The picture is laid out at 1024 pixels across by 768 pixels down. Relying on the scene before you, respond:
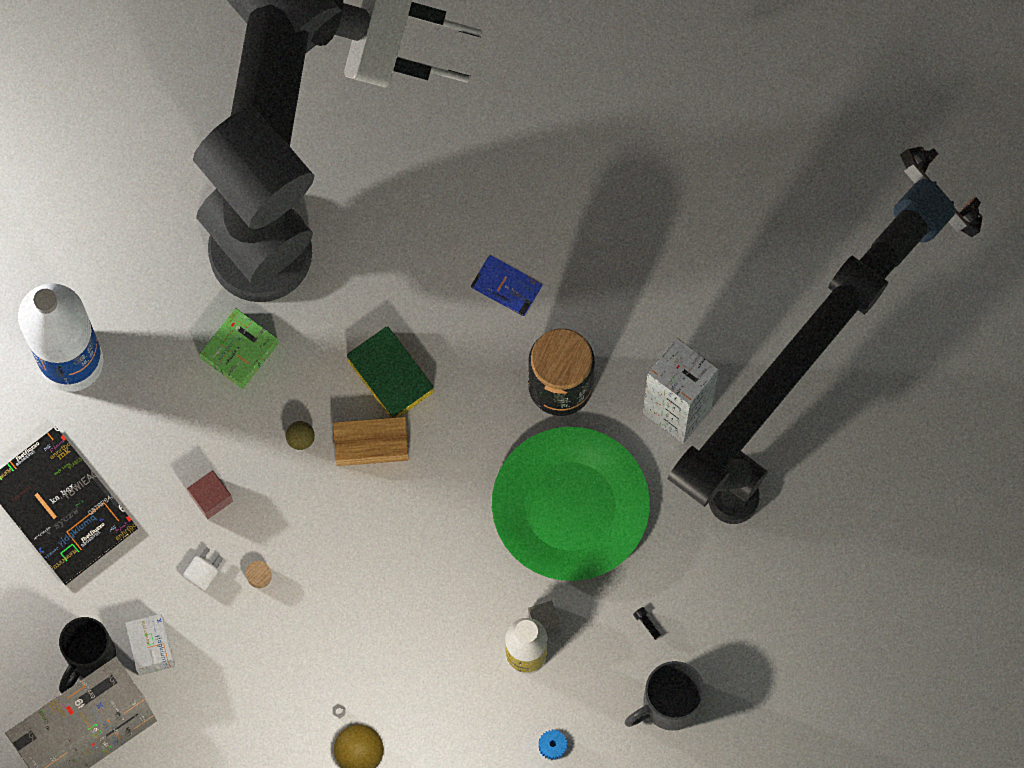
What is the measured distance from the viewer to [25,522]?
17.431 ft

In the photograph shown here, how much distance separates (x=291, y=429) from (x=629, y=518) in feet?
1.557

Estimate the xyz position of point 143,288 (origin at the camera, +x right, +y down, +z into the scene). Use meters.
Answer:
(-0.509, -0.132, 5.407)

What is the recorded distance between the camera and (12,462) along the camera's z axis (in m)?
5.334

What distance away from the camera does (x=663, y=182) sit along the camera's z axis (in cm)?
544.3

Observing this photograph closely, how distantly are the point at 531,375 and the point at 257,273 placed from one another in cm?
39.3

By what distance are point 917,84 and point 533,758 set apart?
1092 millimetres

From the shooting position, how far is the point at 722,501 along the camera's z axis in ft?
17.354

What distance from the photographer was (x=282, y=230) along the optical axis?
523.5 cm

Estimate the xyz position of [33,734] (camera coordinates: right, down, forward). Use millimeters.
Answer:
(-617, 452, 5049)

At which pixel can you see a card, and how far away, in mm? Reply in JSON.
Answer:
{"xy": [506, 285], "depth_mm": 5406}

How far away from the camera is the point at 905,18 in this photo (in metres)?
5.503

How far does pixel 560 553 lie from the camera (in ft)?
17.407

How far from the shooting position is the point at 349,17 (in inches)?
206.30

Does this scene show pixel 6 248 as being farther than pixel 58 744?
Yes

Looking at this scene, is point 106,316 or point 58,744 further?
point 106,316

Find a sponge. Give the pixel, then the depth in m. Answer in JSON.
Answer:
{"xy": [390, 373], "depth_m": 5.344}

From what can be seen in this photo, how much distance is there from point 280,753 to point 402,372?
0.544m
